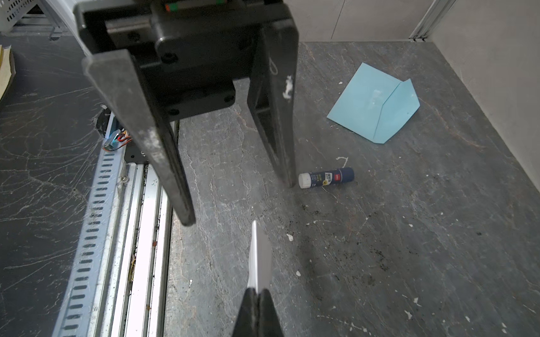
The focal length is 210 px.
Query: depth of the cylindrical glue stick seen at (327, 178)
Result: ~38.3 cm.
Query: The mottled grey bench seen at (396, 249) is how far from the camera?
Result: ~36.3 cm.
Query: Along the viewing direction, how far away is the spot at (338, 327)?
Result: ~30.1 cm.
Query: Which one's further back, the spot at (181, 314) or the spot at (435, 223)?
Result: The spot at (435, 223).
Query: Please identify which of the spot at (406, 52) and the spot at (46, 79) is nearest the camera.
Result: The spot at (46, 79).
Query: I want to know how far the spot at (513, 132) is from the camera.
Result: ~51.4 cm.
Query: Could you estimate how far the spot at (471, 214) is from the camera?
Result: ~41.2 cm.
Query: Report the point-to-point distance between the spot at (471, 214) and the spot at (406, 52).
Result: ~43.5 cm.
